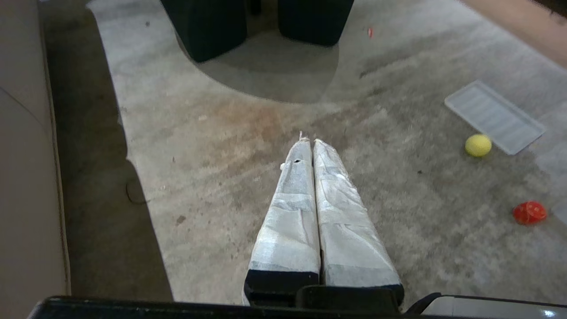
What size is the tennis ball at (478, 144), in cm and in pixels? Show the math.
Real size ≈ 6.6 cm
Opposite edges: (478, 134), (478, 157)
Apparent size = 157 - 134 = 23 px
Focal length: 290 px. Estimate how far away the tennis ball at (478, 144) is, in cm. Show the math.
Distance from the camera = focal length · real size / apparent size = 290 · 6.6 / 23 = 83.2 cm
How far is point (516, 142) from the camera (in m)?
0.878
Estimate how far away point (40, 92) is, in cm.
71.9
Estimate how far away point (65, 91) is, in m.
0.982
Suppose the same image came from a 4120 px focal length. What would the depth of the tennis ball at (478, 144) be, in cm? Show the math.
Distance from the camera = focal length · real size / apparent size = 4120 · 6.6 / 23 = 1182.3 cm
